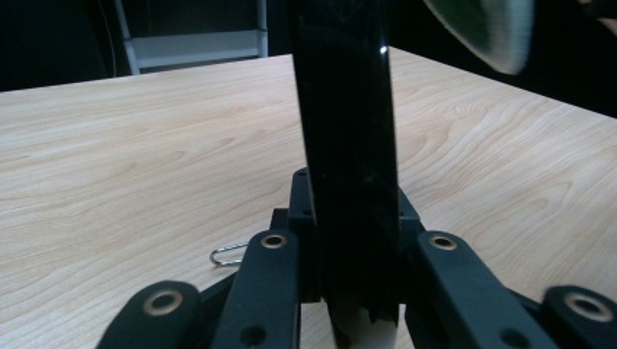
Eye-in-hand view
Between point column 504, row 217 and the flat black strip seen at column 349, row 146, the one that lies farther from the camera is point column 504, row 217.
Measured from the camera, point column 176, row 153 is 29cm away.
The vector from the flat black strip seen at column 349, row 146 to point column 578, row 226 has a length of 28cm.
Between point column 98, row 118 and point column 89, row 242, the one lying at greater depth is point column 98, row 118.
From where the picture was taken, point column 578, row 226 is about 24cm away.
Point column 89, row 242 and point column 98, row 118 sit about 19cm from each other.
